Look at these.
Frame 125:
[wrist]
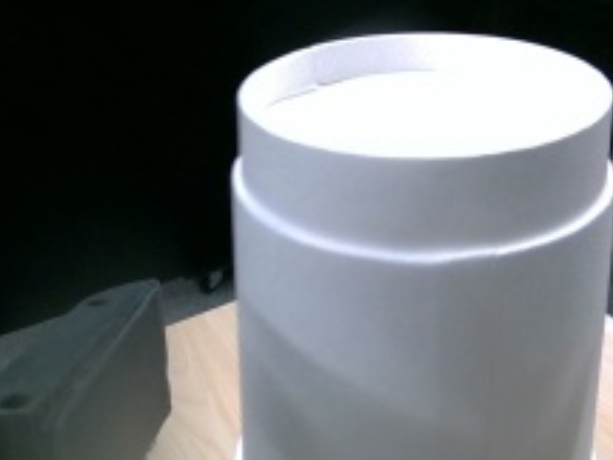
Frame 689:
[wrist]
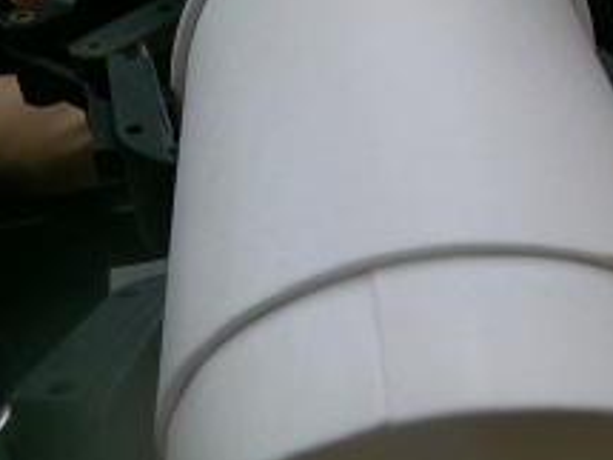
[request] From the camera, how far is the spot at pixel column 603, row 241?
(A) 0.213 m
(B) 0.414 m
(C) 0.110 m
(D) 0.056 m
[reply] (D) 0.056 m
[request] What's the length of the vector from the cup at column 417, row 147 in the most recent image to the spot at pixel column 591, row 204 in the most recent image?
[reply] 0.018 m
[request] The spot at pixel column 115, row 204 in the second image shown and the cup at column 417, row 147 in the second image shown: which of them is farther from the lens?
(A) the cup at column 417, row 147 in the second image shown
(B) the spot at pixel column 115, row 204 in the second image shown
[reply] (B) the spot at pixel column 115, row 204 in the second image shown
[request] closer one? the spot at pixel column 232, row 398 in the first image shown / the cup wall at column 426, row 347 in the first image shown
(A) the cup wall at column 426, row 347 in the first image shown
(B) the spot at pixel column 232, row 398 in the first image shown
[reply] (A) the cup wall at column 426, row 347 in the first image shown
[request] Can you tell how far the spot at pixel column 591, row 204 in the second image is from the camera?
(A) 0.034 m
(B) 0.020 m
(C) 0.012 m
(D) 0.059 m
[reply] (D) 0.059 m
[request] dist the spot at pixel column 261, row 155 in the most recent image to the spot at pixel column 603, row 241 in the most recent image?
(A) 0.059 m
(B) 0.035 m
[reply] (B) 0.035 m
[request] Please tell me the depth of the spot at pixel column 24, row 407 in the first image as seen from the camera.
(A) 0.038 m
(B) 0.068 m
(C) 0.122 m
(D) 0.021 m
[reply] (B) 0.068 m
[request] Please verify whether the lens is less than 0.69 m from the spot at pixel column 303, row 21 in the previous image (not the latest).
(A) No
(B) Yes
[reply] (A) No
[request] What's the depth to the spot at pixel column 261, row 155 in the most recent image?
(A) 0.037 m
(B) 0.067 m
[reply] (B) 0.067 m
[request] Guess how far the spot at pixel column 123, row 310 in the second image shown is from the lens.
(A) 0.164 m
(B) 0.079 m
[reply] (B) 0.079 m
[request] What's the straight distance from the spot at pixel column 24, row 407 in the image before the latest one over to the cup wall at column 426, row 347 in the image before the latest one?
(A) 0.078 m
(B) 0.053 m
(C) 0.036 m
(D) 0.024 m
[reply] (B) 0.053 m
